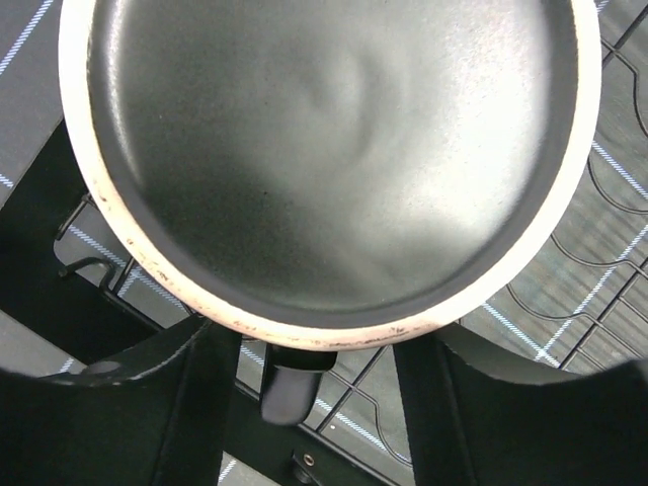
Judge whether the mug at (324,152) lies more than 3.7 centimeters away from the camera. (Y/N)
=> Y
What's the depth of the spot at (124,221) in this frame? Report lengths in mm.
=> The camera is 72 millimeters from the spot at (124,221).
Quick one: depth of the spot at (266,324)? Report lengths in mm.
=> About 78 millimeters from the camera.
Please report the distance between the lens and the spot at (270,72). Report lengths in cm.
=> Around 7.6 centimeters.
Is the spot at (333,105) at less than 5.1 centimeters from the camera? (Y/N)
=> N
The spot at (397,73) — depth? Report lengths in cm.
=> Roughly 7.8 centimeters.
